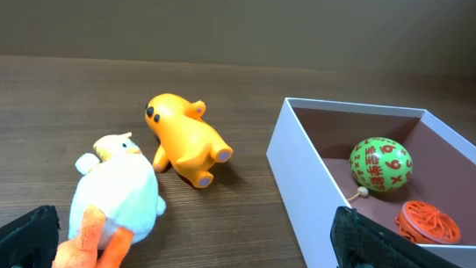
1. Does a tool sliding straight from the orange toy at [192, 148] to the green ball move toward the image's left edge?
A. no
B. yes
A
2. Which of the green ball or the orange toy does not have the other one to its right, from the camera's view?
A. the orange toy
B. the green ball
B
